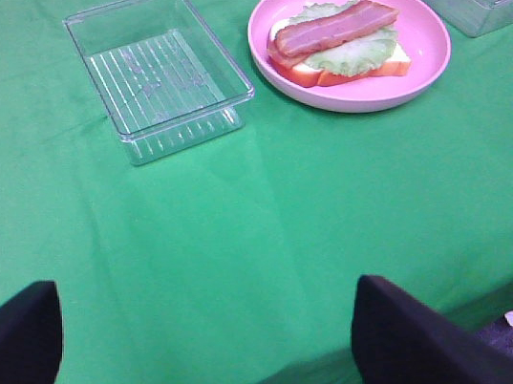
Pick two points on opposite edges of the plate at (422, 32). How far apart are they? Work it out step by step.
Physical span ~ 20.7 cm
Edge pixels: (249, 45), (450, 45)
Apparent span = 450 - 249 = 201 px
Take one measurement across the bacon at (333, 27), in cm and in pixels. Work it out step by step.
Physical span ~ 14.0 cm
Edge pixels: (270, 54), (386, 5)
Apparent span = sqrt((386 - 270)**2 + (54 - 5)**2) = 126 px
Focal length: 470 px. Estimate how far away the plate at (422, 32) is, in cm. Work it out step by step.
Depth = focal length * physical span / apparent span = 470 * 20.7 / 201 = 48.4 cm
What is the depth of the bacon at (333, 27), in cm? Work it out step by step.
Depth = focal length * physical span / apparent span = 470 * 14.0 / 126 = 52.2 cm
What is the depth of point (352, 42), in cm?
50.1
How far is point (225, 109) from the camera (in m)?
0.431
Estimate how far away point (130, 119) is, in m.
0.480
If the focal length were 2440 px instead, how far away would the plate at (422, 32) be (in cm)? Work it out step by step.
Depth = focal length * physical span / apparent span = 2440 * 20.7 / 201 = 251.3 cm
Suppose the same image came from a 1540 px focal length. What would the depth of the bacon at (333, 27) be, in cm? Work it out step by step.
Depth = focal length * physical span / apparent span = 1540 * 14.0 / 126 = 171.1 cm
